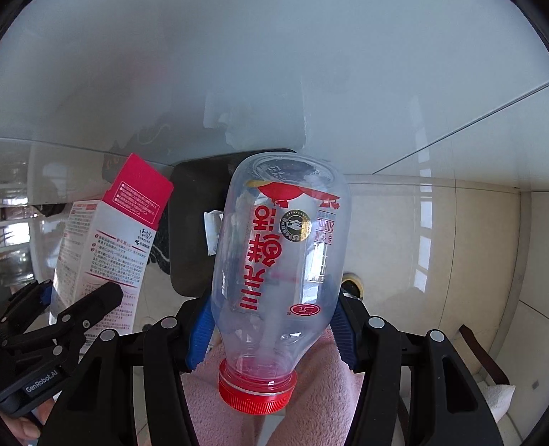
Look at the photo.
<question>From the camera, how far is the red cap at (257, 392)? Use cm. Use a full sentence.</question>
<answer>Measured from the camera, the red cap at (257, 392) is 8.2 centimetres away.</answer>
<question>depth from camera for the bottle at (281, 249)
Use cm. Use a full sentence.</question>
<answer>The picture puts the bottle at (281, 249) at a depth of 7.5 centimetres.</answer>
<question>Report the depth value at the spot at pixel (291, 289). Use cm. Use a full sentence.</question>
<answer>The distance between the camera and the spot at pixel (291, 289) comes out to 7.6 centimetres.</answer>
